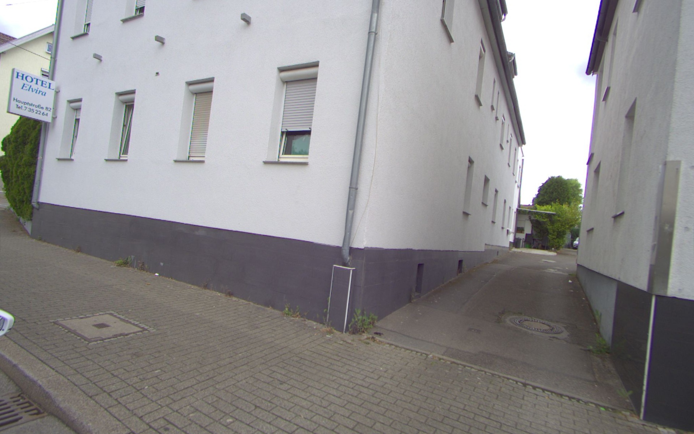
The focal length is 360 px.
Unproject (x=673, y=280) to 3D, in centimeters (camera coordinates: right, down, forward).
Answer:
(275, 44, 303)

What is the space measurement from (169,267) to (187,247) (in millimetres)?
572

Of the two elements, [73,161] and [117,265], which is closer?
[117,265]

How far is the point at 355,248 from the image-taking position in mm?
4655

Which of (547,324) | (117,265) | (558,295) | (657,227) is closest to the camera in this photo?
(657,227)

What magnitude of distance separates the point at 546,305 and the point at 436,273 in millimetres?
2237

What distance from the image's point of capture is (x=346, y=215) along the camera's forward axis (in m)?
4.75

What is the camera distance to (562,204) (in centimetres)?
2858

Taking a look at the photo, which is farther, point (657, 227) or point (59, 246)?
point (59, 246)

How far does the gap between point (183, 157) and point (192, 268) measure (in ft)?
6.77

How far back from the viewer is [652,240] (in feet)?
11.2

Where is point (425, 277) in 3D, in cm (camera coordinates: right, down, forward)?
(148, 95, 686)

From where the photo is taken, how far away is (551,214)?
23.8m

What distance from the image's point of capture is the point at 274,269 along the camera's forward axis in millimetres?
5262

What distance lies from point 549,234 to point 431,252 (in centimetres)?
2105

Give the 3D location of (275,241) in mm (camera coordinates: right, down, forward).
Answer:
(-1075, 214, 5274)

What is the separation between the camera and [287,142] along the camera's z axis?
5768mm

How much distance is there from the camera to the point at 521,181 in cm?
2439

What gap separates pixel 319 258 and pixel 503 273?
26.0 feet

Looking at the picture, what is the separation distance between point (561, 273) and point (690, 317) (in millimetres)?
10819

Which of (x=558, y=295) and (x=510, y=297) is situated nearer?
(x=510, y=297)

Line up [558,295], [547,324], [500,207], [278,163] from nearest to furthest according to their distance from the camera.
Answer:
[278,163]
[547,324]
[558,295]
[500,207]

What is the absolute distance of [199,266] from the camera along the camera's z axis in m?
6.07
